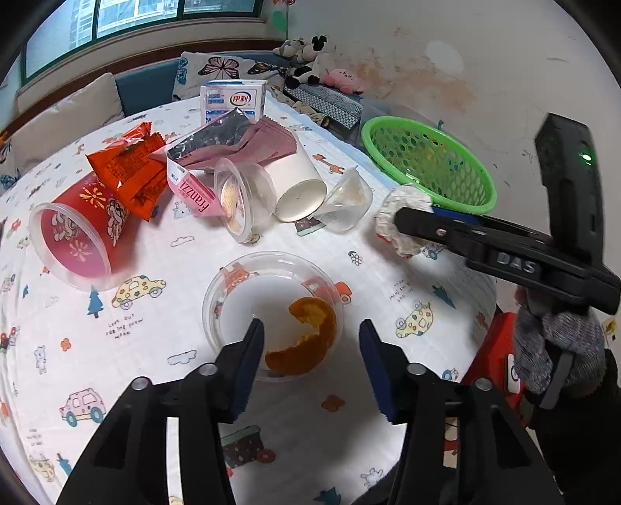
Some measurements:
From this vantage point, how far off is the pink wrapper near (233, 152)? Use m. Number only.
0.153
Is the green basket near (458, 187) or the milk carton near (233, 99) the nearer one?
milk carton
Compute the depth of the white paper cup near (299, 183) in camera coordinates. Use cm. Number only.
18.4
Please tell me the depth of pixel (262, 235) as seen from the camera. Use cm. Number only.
20.8
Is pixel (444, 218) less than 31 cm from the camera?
Yep
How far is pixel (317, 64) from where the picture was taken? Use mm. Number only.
941
